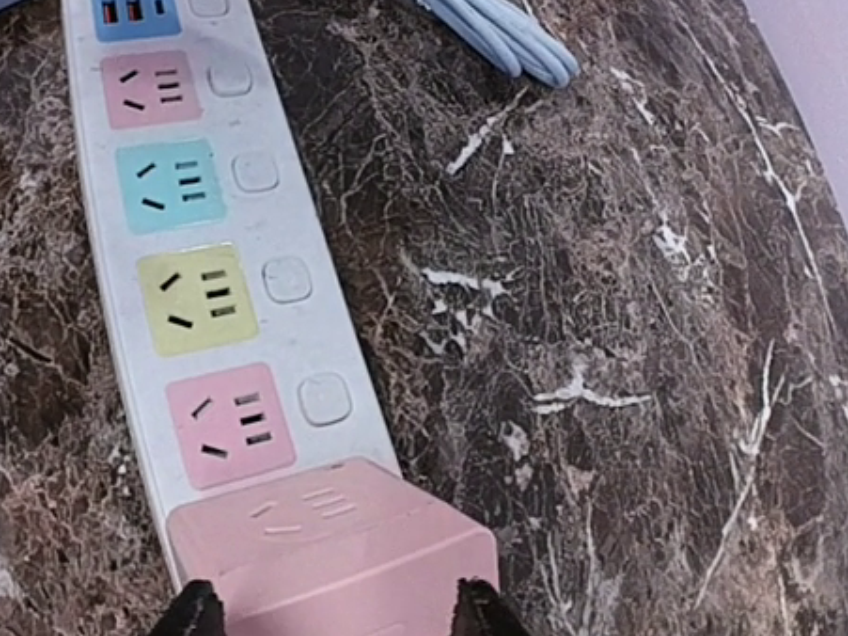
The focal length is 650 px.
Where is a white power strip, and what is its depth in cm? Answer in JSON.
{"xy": [249, 390], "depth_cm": 19.6}
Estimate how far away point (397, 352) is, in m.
0.25
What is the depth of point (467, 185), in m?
0.29
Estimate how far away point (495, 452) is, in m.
0.25
